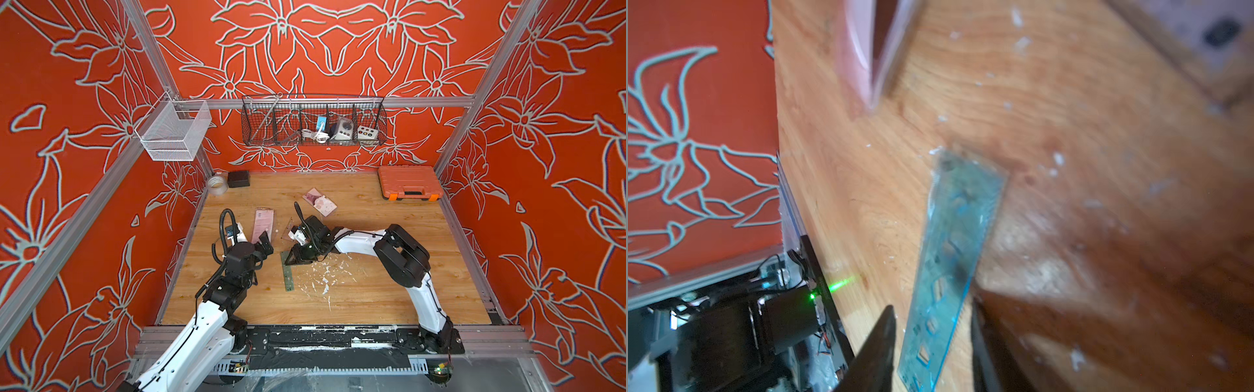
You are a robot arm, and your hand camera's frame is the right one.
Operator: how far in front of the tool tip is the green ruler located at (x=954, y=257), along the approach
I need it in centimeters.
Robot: Approx. 1.7 cm
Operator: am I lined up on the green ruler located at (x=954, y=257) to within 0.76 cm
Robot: No
